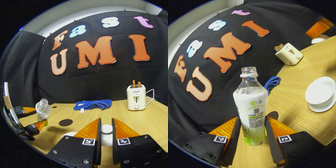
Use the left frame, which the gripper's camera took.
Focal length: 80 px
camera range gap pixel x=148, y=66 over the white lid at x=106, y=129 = 30.6 cm
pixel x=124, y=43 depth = 47.5 cm
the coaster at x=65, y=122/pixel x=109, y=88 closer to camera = the coaster at x=65, y=122
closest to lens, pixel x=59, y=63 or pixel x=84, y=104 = pixel x=84, y=104
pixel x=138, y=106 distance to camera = 31.9 cm
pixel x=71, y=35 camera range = 75.5 cm
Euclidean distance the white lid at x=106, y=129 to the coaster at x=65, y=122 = 38.7 cm
